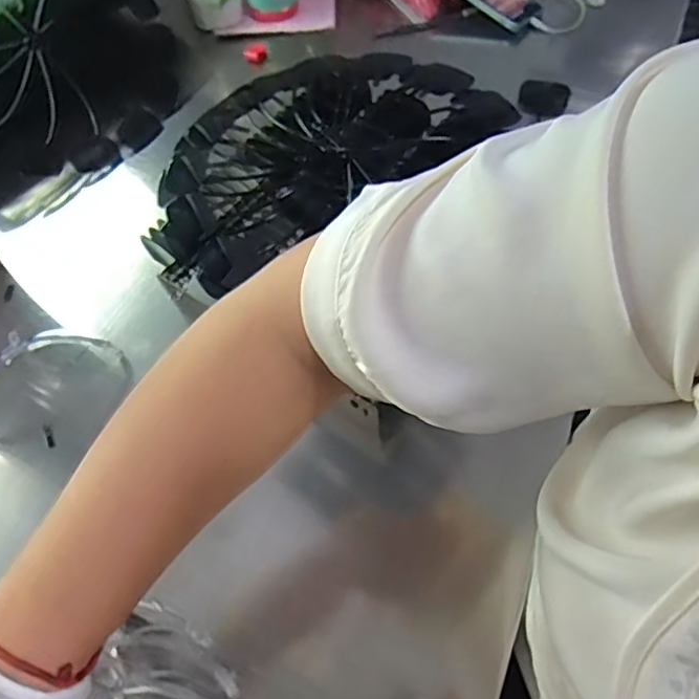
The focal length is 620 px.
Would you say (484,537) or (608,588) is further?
(484,537)

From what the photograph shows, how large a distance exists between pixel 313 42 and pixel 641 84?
0.905m

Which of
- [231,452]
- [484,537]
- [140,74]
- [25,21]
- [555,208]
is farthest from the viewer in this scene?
[140,74]

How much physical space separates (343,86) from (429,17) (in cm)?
30.5

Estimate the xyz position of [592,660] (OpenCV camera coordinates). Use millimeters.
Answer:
(95, 121, 246)

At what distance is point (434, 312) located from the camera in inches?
9.01

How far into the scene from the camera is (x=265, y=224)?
539 millimetres

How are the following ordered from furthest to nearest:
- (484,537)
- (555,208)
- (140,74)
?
(140,74), (484,537), (555,208)

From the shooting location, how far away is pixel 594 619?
240mm

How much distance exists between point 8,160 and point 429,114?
18.91 inches

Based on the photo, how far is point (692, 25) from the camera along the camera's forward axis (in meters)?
1.269

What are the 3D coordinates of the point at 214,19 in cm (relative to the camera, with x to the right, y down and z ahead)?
(-19.1, -46.8, 86.3)

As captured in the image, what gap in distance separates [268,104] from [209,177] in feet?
0.366

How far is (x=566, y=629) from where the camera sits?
25.9cm

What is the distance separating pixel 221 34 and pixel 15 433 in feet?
2.021

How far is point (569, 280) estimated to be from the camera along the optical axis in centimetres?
19.6

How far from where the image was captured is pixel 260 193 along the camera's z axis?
558mm

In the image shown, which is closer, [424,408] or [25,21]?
[424,408]

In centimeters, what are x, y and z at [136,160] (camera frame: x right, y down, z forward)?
(-25.8, -23.0, 74.7)

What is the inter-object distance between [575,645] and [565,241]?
166 millimetres

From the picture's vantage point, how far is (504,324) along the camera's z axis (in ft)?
0.698

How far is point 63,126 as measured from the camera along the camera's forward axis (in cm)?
72.9

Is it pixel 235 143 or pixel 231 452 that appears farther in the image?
pixel 235 143
